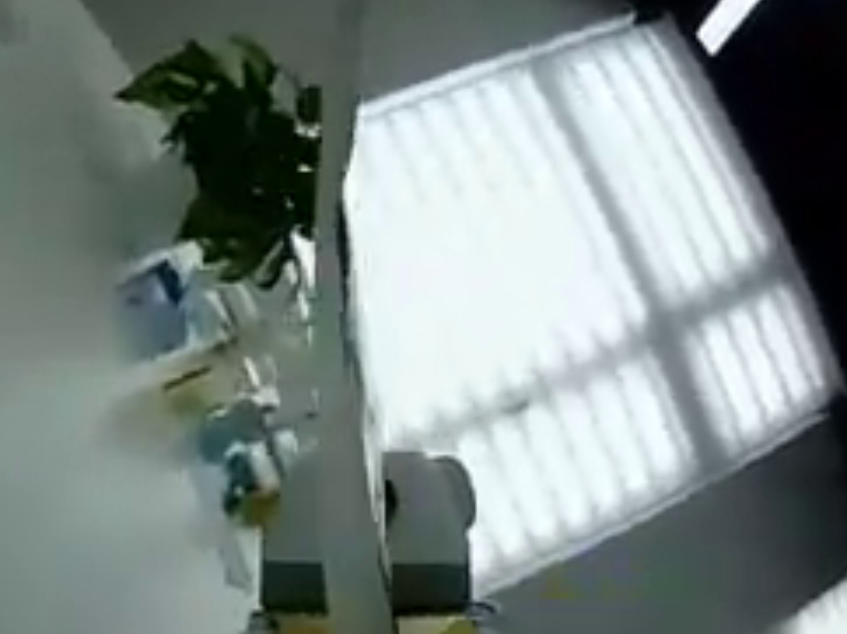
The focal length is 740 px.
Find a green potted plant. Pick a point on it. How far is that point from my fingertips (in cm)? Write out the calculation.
Where the fingertips would meet: pixel (354, 588), depth: about 12.4 cm
Green potted plant: pixel (239, 113), depth: about 101.3 cm
Forward = object depth - fingertip depth = 101.3 - 12.4 = 88.9 cm
Right of the fingertips: about -18.0 cm
Down from the fingertips: about -31.7 cm
Total distance = sqrt(forward^2 + right^2 + down^2) = sqrt(88.9^2 + (-18.0)^2 + (-31.7)^2) = 96.1 cm
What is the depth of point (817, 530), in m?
2.41
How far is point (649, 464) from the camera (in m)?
2.42
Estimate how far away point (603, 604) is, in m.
2.35
